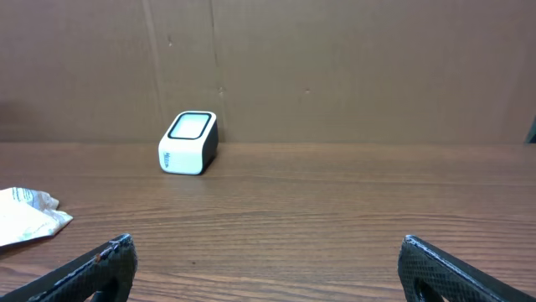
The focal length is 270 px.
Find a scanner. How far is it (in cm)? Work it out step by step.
Location: (188, 143)
Endpoints: (159, 143), (218, 143)
Apparent span = 218 - 159 = 59 px
Physical span ≈ 11.5 cm
Depth = focal length · physical span / apparent span = 270 · 11.5 / 59 = 52.6 cm
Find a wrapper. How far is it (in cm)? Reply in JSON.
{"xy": [24, 213], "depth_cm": 36.4}
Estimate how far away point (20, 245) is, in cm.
36.4
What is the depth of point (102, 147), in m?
0.663
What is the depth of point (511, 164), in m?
0.511
